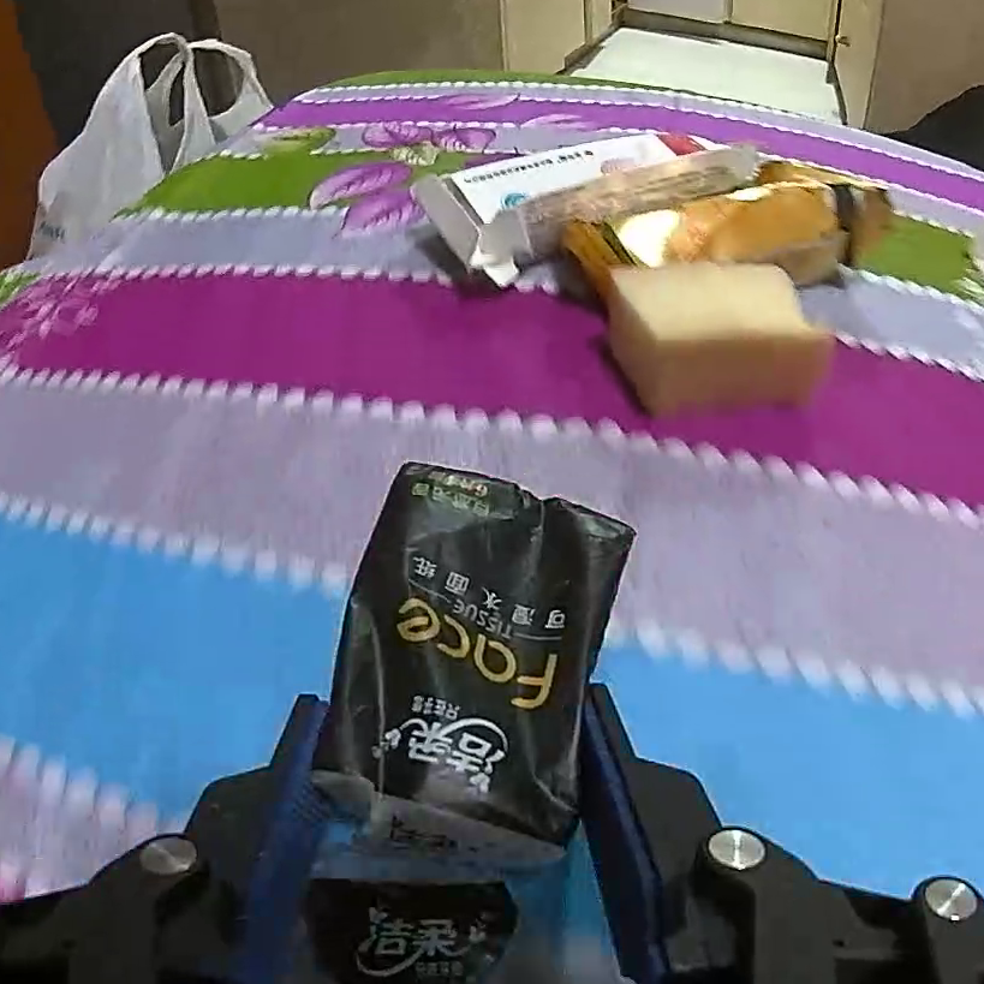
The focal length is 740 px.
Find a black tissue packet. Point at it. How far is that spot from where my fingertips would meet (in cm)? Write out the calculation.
Where the fingertips would meet: pixel (461, 738), depth ≈ 12.9 cm
Black tissue packet: pixel (485, 633), depth ≈ 11.3 cm
Ahead = object depth − fingertip depth = 11.3 − 12.9 = -1.6 cm
Right of the fingertips ≈ 0.4 cm
Down from the fingertips ≈ -2.1 cm
Straight-line distance = √(ahead² + right² + down²) = √((-1.6)² + 0.4² + (-2.1)²) = 2.7 cm
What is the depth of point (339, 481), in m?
0.179
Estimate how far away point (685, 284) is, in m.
0.175
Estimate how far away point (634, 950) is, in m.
0.072
